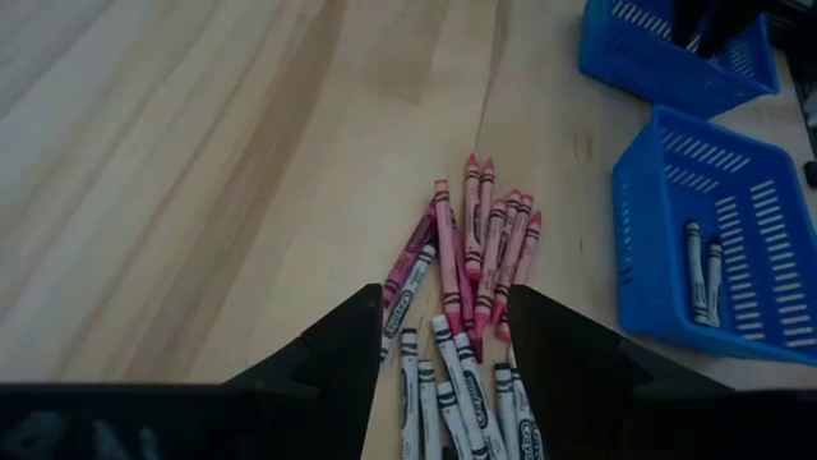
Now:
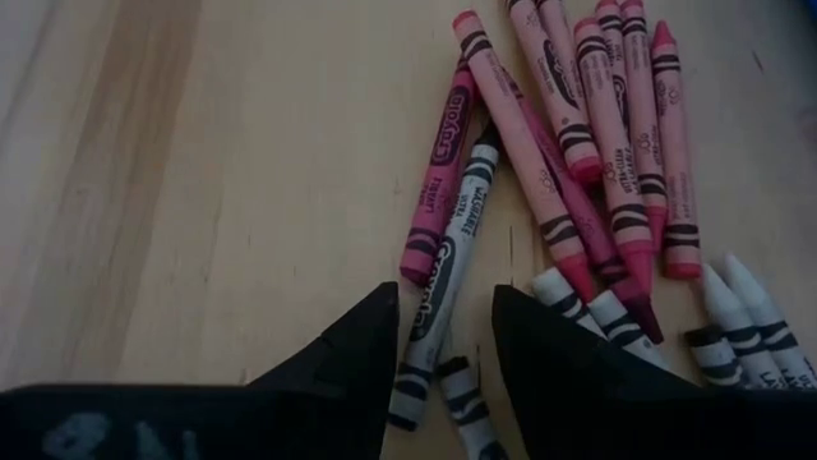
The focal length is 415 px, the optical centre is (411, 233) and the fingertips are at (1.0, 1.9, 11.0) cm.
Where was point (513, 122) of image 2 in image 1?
[447, 240]
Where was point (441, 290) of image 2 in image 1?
[402, 316]
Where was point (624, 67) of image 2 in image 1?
[511, 228]
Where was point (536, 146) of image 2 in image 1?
[454, 256]
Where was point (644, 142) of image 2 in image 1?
[505, 269]
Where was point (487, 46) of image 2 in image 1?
[446, 200]
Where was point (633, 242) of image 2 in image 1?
[480, 313]
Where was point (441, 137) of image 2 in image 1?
[413, 238]
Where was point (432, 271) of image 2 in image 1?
[396, 305]
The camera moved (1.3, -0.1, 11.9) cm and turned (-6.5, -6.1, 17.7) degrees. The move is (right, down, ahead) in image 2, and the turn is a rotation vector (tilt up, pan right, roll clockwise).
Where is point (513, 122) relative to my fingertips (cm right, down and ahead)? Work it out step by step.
Match in image 1: (447, 240)
Lens distortion: small
Corrected for the turn = (447, 240) rotated by (6.5, 6.1, -17.7) degrees = (485, 175)
Disparity in y = 175 - 122 = 53 px
Pixels from centre = 175 - 233 = -58 px
Depth = (focal length * move down - pixels from centre * move ahead) / disparity = (415 * (-0.1) - (-58) * 11.9) / 53 = (-41.5 - (-690.2)) / 53 = 648.7 / 53 = 12.2 cm
Right of the camera = (x - centre x) * depth / focal length = (513 - 411) * 12.2 / 415 = 3.0 cm
Down from the camera = (y - centre y) * depth / focal length = (122 - 233) * 12.2 / 415 = -3.3 cm
Offset = (right, down, depth) - fingertips = (3.0, -3.3, 12.2) - (1.0, 1.9, 11.0) = (2.0, -5.2, 1.2) cm
Is that point where the fingertips would close? no
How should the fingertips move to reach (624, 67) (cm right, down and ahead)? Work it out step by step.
Match in image 1: (511, 228)
Lens distortion: small
Corrected for the turn = (511, 228) rotated by (6.5, 6.1, -17.7) degrees = (546, 142)
Disparity in x = 546 - 624 = -78 px
Pixels from centre = 546 - 411 = 135 px
Depth = (focal length * move right - pixels from centre * move ahead) / disparity = (415 * 1.3 - 135 * 11.9) / (-78) = (539.5 - 1606.5) / (-78) = -1067 / (-78) = 13.7 cm
Right of the camera = (x - centre x) * depth / focal length = (624 - 411) * 13.7 / 415 = 7.0 cm
Down from the camera = (y - centre y) * depth / focal length = (67 - 233) * 13.7 / 415 = -5.5 cm
Offset = (right, down, depth) - fingertips = (7.0, -5.5, 13.7) - (1.0, 1.9, 11.0) = (6.0, -7.4, 2.7) cm
Is that point where the fingertips would close? no
